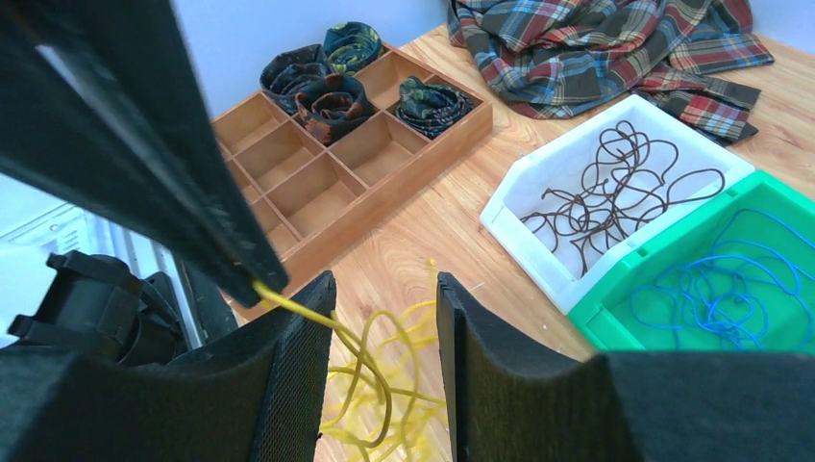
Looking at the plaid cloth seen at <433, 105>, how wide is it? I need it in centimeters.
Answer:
7.4 cm
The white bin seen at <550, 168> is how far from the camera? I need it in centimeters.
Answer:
37.9 cm
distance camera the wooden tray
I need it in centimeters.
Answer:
48.9 cm
